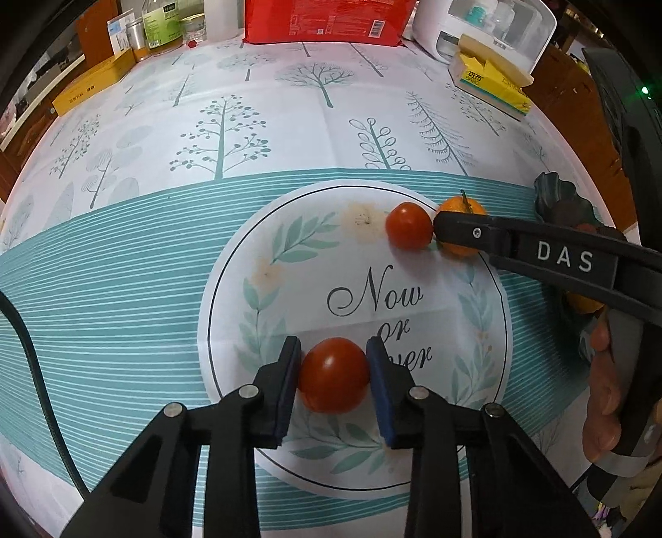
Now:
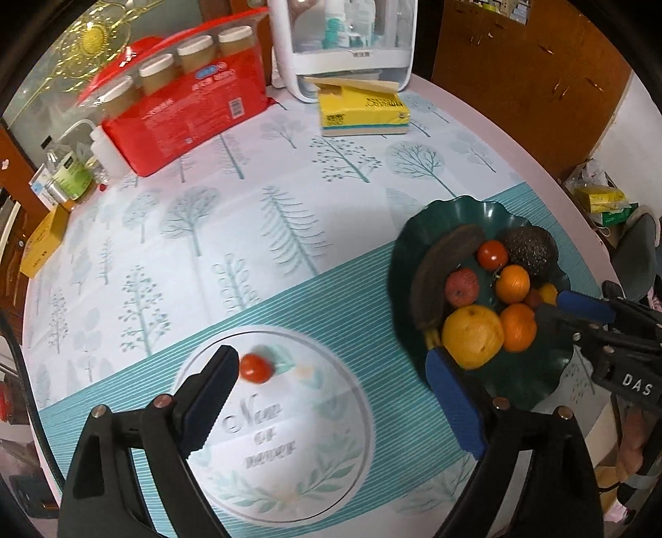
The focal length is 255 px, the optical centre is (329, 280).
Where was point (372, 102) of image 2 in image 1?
[506, 82]
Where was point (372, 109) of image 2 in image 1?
[505, 86]
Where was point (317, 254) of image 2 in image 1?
[466, 161]
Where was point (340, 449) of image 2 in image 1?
[480, 371]
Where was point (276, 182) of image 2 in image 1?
[419, 93]
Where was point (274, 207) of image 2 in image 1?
[420, 108]
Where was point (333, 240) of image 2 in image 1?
[478, 158]
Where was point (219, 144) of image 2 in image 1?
[350, 48]
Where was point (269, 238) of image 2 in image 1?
[419, 127]
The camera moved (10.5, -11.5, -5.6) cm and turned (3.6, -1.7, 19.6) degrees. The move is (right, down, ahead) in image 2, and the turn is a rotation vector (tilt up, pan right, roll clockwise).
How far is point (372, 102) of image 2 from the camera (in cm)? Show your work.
Match in image 1: (506, 82)
Lens distortion: too large to triangulate
Depth ~ 30.1 cm
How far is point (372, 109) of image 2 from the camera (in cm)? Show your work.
Match in image 1: (505, 86)
Lens distortion: too large to triangulate
Depth ~ 30.2 cm
